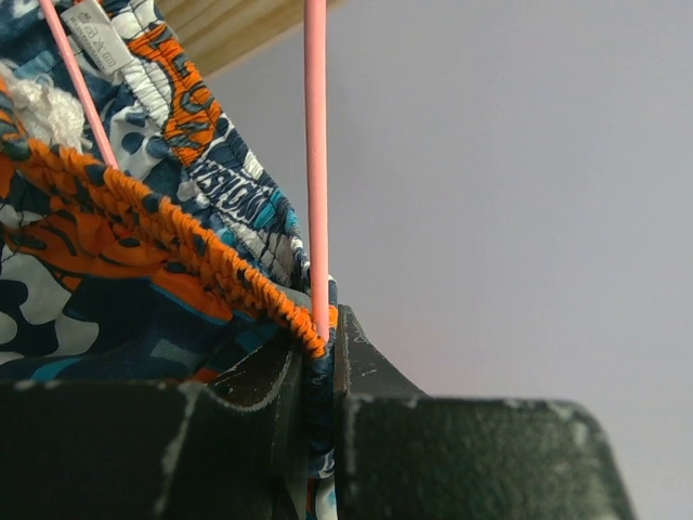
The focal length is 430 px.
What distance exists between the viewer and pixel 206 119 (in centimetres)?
18.4

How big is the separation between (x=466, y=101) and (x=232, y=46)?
217 mm

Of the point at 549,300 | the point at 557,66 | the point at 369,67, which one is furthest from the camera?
the point at 549,300

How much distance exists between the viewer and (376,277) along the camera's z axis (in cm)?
52.1

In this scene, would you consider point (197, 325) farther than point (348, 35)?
No

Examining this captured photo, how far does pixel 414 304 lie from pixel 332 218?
15.0cm

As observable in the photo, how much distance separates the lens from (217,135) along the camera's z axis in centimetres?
18.4

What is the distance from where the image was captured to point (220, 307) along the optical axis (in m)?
0.150

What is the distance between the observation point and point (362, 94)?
0.386 metres

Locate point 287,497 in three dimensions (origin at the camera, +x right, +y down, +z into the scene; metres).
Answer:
(-0.010, 0.041, 0.073)

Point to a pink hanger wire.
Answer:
[315,163]

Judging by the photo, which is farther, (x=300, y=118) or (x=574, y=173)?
(x=300, y=118)

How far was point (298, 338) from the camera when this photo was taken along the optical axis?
106mm

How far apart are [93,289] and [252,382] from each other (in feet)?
0.371

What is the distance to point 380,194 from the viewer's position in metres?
0.445

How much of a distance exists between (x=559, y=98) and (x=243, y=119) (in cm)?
29.8

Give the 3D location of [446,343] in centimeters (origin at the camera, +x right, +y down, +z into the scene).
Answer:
(13.3, 10.6, 55.4)

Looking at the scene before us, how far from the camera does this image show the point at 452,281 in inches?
19.18
